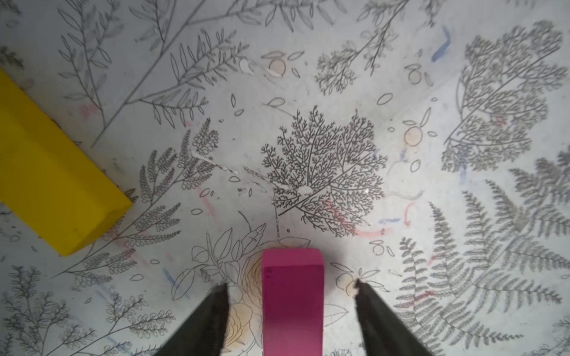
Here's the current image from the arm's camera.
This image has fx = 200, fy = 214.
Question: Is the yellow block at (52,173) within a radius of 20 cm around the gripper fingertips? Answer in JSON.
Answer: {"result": true}

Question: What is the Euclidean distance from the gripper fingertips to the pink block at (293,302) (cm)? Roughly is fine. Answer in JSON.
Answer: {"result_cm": 1}

